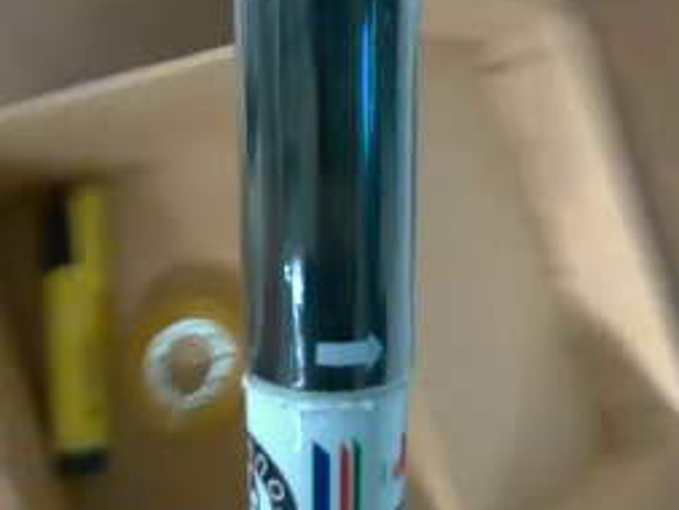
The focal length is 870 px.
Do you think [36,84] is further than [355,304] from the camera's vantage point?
Yes

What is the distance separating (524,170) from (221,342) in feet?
0.529

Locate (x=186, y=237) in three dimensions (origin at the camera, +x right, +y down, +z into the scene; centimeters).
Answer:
(-6.7, -0.7, 38.5)

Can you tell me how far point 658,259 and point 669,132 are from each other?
6.2 cm

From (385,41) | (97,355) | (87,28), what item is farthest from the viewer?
(87,28)

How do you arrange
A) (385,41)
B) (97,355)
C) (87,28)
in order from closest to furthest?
(385,41)
(97,355)
(87,28)

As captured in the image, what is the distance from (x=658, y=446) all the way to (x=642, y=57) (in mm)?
186

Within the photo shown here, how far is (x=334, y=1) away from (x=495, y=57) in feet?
1.215

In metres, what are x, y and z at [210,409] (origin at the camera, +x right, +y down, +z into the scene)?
(-0.056, 0.068, 0.376)

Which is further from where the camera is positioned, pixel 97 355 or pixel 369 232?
pixel 97 355

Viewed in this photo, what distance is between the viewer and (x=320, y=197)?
64 millimetres

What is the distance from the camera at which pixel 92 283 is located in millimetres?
366

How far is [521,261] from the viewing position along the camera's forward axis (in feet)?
1.323

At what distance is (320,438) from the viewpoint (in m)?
0.068

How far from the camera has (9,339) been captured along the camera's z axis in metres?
0.364

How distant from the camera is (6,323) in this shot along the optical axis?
14.38 inches

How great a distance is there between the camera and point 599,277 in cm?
39.5

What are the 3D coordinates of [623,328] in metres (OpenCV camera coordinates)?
(0.128, 0.034, 0.392)

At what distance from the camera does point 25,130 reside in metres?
0.300

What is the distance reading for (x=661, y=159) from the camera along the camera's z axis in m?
0.423

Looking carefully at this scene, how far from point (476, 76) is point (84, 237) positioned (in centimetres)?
19.2

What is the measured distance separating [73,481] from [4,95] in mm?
168

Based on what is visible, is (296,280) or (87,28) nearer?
(296,280)
